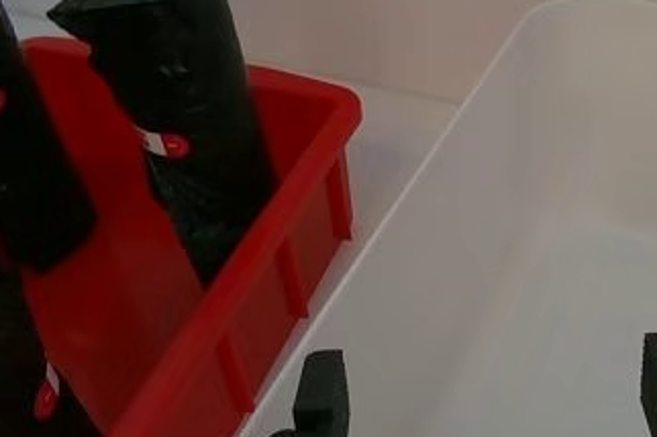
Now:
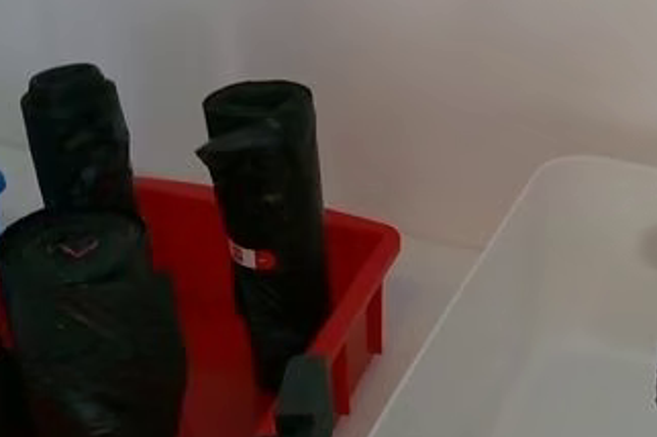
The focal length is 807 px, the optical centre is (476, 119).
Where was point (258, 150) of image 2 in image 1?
[137, 6]
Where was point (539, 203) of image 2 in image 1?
[529, 58]
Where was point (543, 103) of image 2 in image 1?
out of view
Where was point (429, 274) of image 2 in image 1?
[414, 138]
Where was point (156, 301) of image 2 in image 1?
out of view
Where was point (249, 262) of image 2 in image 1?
[157, 148]
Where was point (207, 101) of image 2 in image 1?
out of view
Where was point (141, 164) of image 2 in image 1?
hidden
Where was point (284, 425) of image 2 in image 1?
on the gripper
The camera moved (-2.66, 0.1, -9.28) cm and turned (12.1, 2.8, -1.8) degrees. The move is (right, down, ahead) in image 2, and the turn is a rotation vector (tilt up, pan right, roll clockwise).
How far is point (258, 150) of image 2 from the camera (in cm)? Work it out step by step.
In image 1: (137, 6)
Lens distortion: small
With the camera's turn undone = (137, 6) rotated by (-12.1, -2.8, 1.8) degrees = (94, 165)
Parallax in x = 94 − 258 = -164 px
Pixels from centre = 94 − 476 = -382 px
Depth = (focal length × move right − pixels from centre × move ahead) / parallax = (807 × (-2.66) − (-382) × (-9.28)) / (-164) = (-2146.62 − 3544.96) / (-164) = -5691.58 / (-164) = 34.7 cm
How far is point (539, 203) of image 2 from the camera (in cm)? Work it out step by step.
In image 1: (529, 58)
Lens distortion: small
With the camera's turn undone = (529, 58) rotated by (-12.1, -2.8, 1.8) degrees = (489, 230)
Parallax in x = 489 − 539 = -50 px
Pixels from centre = 489 − 476 = 13 px
Depth = (focal length × move right − pixels from centre × move ahead) / parallax = (807 × (-2.66) − 13 × (-9.28)) / (-50) = (-2146.62 − (-120.64)) / (-50) = -2025.98 / (-50) = 40.5 cm
